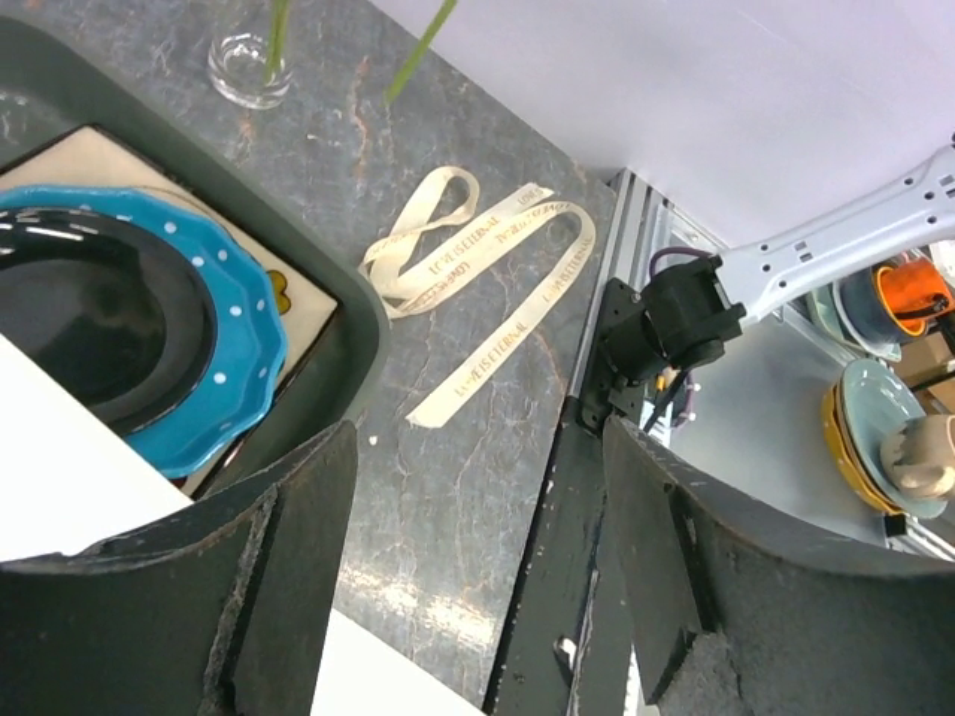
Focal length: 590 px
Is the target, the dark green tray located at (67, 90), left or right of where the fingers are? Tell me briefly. Easy: left.
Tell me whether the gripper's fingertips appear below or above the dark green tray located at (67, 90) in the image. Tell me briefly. The gripper's fingertips appear below the dark green tray located at (67, 90) in the image.
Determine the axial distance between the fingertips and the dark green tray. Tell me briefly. Estimated 0.314 m.
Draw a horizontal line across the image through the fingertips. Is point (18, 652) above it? No.
